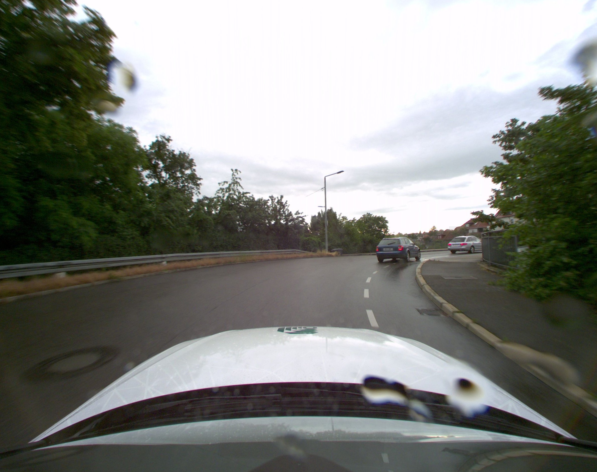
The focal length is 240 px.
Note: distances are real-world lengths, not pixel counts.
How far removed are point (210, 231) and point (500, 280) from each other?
55.3 feet

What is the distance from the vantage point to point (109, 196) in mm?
12306

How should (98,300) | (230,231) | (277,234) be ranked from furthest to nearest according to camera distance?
(277,234), (230,231), (98,300)

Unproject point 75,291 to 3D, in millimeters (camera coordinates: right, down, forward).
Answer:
(-6229, 1515, 6642)

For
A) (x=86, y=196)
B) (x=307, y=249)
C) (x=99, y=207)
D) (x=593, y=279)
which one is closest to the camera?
(x=593, y=279)

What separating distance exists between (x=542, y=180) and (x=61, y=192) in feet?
52.1

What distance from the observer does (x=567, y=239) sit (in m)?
5.15

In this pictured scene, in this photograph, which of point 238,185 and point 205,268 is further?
point 238,185

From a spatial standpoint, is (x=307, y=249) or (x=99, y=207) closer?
(x=99, y=207)

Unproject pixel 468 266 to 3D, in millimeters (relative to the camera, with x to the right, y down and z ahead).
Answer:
(6199, 1099, 8994)

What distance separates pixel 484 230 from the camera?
971cm

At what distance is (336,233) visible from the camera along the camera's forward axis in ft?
102

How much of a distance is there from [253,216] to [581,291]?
18.0 m

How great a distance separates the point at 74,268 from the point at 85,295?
185 cm

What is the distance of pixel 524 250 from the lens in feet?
18.2

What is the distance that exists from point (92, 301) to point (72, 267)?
9.29ft

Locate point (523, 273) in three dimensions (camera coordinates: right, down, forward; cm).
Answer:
(495, 80, 546)

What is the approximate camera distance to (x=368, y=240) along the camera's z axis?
3132 cm

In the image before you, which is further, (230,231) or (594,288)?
(230,231)

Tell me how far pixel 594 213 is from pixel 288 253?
19.9m

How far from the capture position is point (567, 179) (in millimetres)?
4884

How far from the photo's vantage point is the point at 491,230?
8364mm

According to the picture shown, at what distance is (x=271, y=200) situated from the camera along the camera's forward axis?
81.7ft
